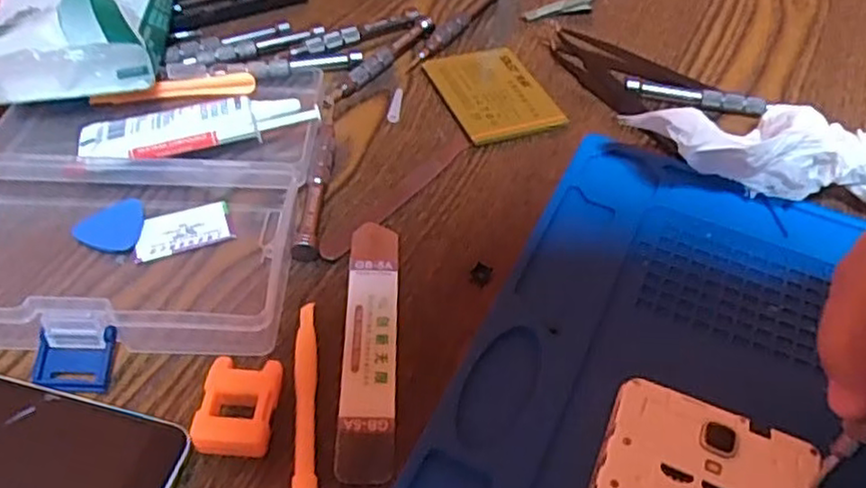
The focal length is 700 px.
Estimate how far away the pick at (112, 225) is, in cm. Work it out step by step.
Edges: (74, 239), (143, 203)
Real size across the view: about 3.4 cm
Size in the image = sqrt((143 - 74)^2 + (239 - 203)^2) = 78 px
Distance = focal length * real size / size in the image = 700 * 3.4 / 78 = 30.5 cm
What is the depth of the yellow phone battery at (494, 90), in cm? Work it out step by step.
Edges: (422, 65), (568, 121)
Real size across the view: about 8.7 cm
Size in the image = sqrt((568 - 422)^2 + (121 - 65)^2) = 156 px
Distance = focal length * real size / size in the image = 700 * 8.7 / 156 = 39.0 cm
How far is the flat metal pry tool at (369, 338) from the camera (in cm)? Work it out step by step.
Edges: (371, 222), (363, 485)
Real size across the view: about 10.4 cm
Size in the image = sqrt((371 - 363)^2 + (485 - 222)^2) = 263 px
Distance = focal length * real size / size in the image = 700 * 10.4 / 263 = 27.7 cm
